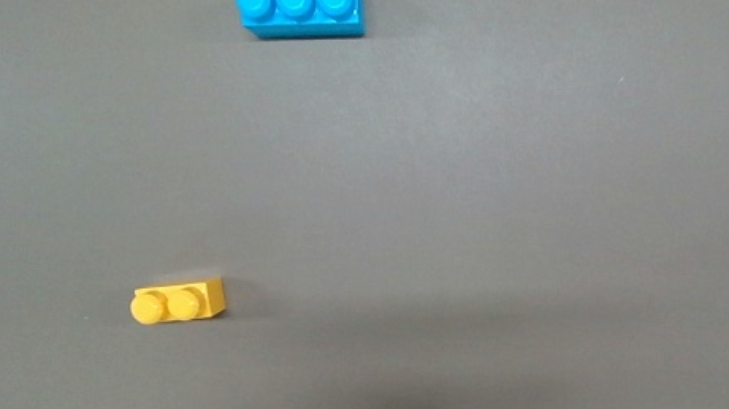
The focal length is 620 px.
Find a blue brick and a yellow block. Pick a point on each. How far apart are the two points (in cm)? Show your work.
Blue brick: pixel (295, 8), depth ≈ 48.0 cm
Yellow block: pixel (160, 303), depth ≈ 51.6 cm
Offset in the image plane ≈ 26.3 cm
Depth offset = 51.6 − 48.0 = 3.6 cm
Distance = √(offset in the image plane² + depth offset²) = √(26.3² + 3.6²) = 26.5 cm
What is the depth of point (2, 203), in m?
0.548
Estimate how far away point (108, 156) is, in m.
0.543
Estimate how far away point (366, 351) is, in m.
0.581
